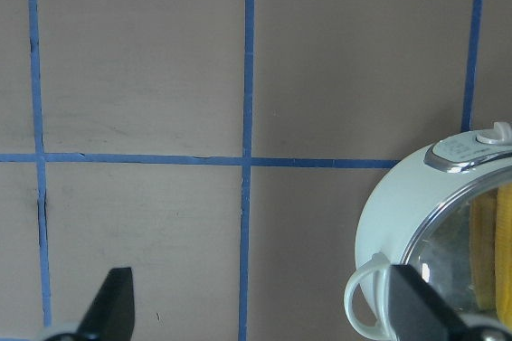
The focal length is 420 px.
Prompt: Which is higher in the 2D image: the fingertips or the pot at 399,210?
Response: the pot at 399,210

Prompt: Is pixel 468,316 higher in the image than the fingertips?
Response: no

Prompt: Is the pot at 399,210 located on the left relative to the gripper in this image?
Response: no

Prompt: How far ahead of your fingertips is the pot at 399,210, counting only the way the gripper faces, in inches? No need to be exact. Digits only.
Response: 8

